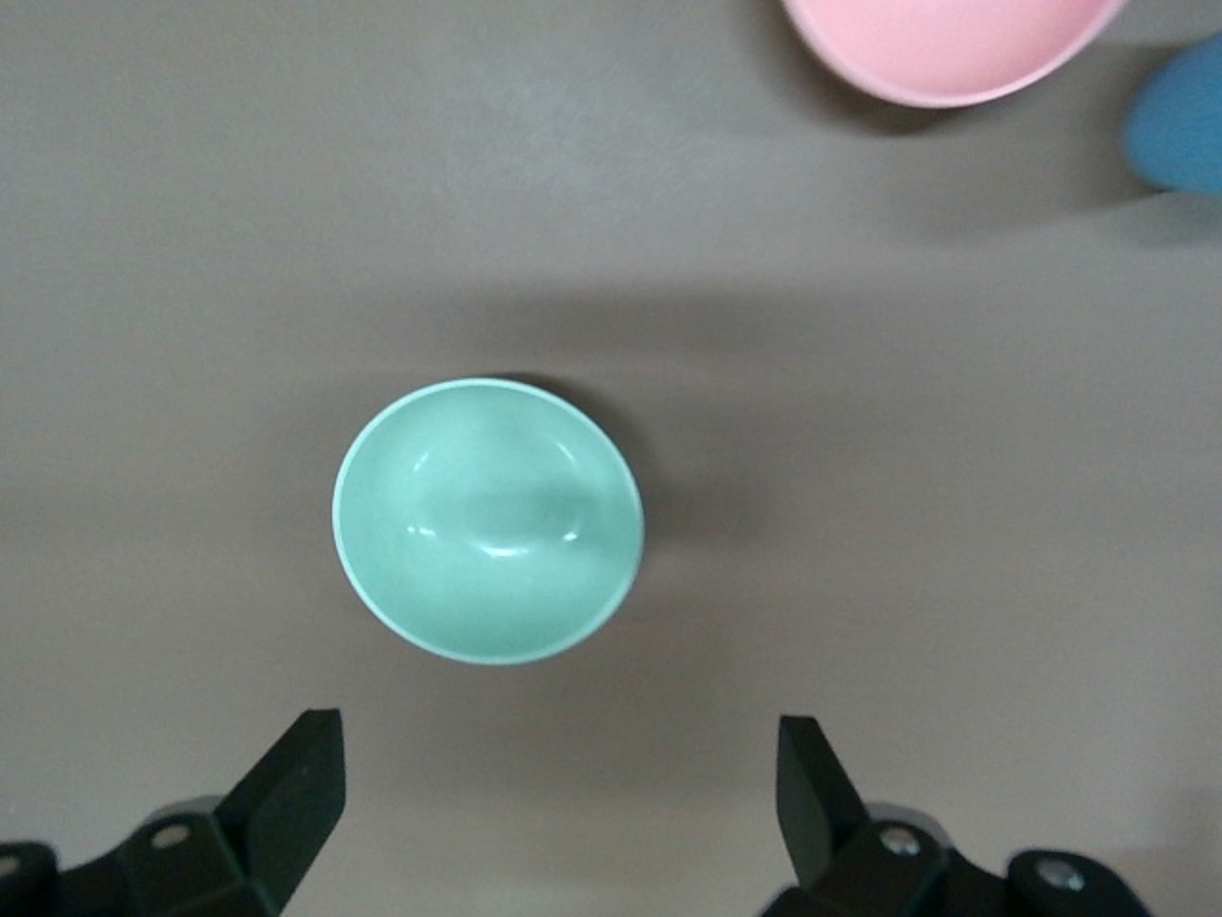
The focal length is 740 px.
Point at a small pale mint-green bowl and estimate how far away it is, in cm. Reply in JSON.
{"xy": [489, 516], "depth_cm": 36.8}
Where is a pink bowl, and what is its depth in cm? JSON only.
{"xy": [913, 52], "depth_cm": 29.0}
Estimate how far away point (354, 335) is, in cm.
34.9
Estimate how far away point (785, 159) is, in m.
0.32
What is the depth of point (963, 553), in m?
0.38
